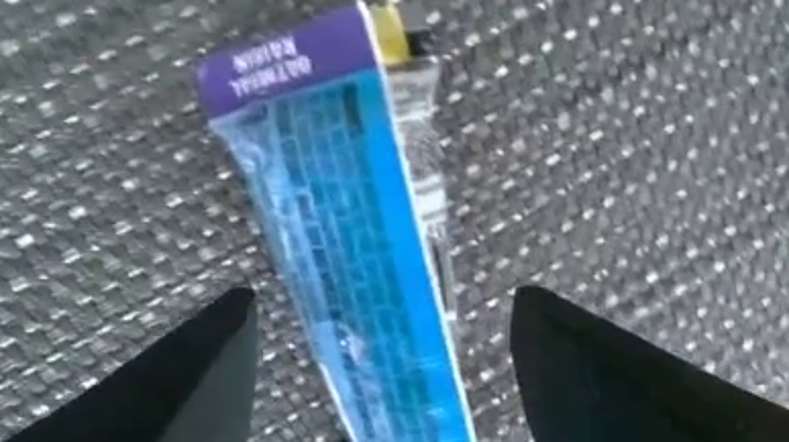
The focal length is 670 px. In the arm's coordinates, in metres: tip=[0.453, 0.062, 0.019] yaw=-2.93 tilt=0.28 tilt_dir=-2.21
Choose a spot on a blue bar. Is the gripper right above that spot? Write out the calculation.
Blue bar: at (361, 218)
Going straight down, the gripper lands at: (385, 313)
Offset right in the image ≈ -0.004 m
Offset up in the image ≈ 0.015 m
Image right, in the arm's axes = (cos(yaw), sin(yaw)) = (cos(-2.93), sin(-2.93)) = (-0.978, -0.210)
Image up, in the arm's axes = (-sin(yaw), cos(yaw)) = (0.210, -0.978)
Move = offset right × image right + offset up × image up = -0.004 × (-0.978, -0.210) + 0.015 × (0.210, -0.978) = (0.007, -0.014) m
Target = tip + move = (0.453, 0.062) + (0.007, -0.014) = (0.460, 0.048) m
Length of the move = √(0.007² + (-0.014)²) = 0.016 m
Lined up (within 0.02 m)? 0.016 < 0.02, so yes
